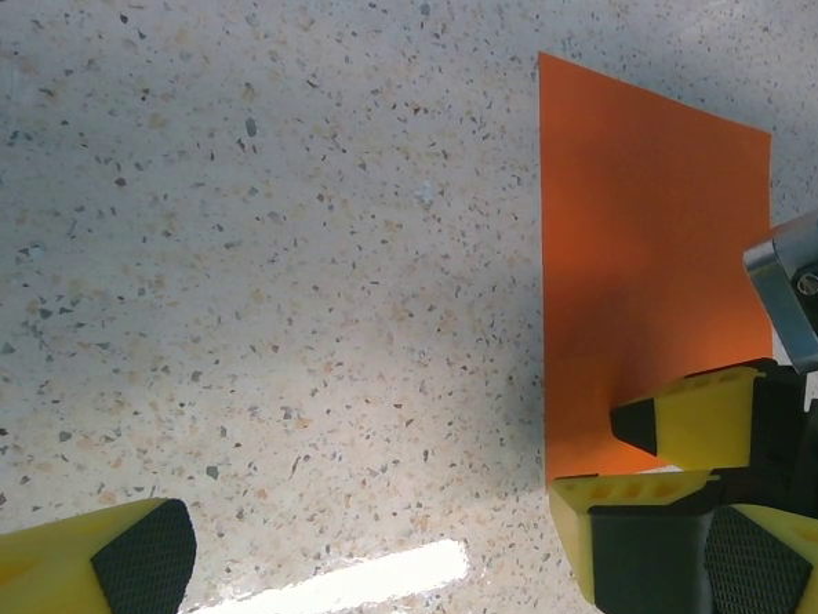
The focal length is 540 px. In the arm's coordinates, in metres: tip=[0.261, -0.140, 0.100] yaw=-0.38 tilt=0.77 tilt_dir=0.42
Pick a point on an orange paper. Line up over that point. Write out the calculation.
Orange paper: at (657, 185)
Spot straight below the gripper: (287, 449)
Error right in the image ≈ 0.186 m
Error up in the image ≈ 0.117 m
Image right, in the arm's axes = (cos(yaw), sin(yaw)) = (cos(-0.38), sin(-0.38)) = (0.929, -0.371)
Image up, in the arm's axes = (-sin(yaw), cos(yaw)) = (0.371, 0.929)
Move = error right × image right + error up × image up = 0.186 × (0.929, -0.371) + 0.117 × (0.371, 0.929) = (0.216, 0.040) m
Target = tip + move = (0.261, -0.140) + (0.216, 0.040) = (0.477, -0.100) m
Length of the move = √(0.216² + 0.040²) = 0.220 m
Lined up before the move (within 0.02 m)? 0.220 ≥ 0.02, so no
